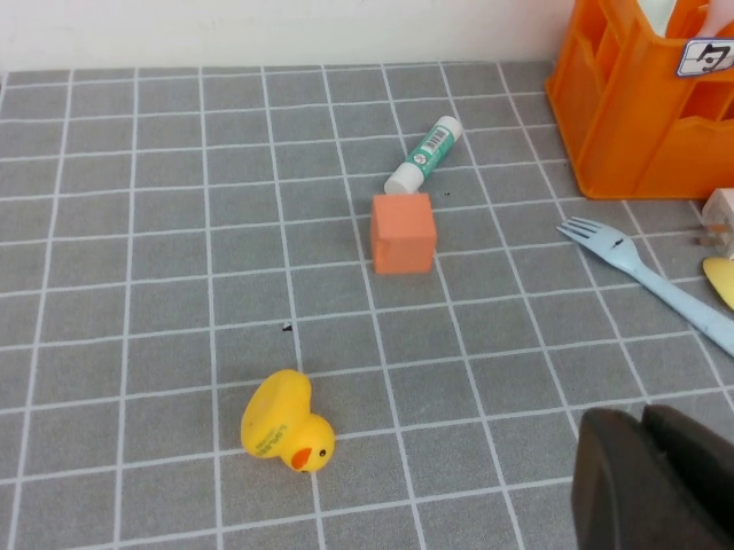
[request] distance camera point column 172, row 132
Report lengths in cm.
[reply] approximately 52.6 cm
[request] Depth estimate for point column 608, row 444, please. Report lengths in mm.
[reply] approximately 97 mm
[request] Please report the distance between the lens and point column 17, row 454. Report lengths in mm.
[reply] approximately 367 mm
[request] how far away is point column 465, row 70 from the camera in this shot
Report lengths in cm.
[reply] approximately 59.2 cm
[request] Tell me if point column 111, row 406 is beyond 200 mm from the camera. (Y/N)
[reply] Y
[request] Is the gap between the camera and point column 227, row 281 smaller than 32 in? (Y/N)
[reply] Y
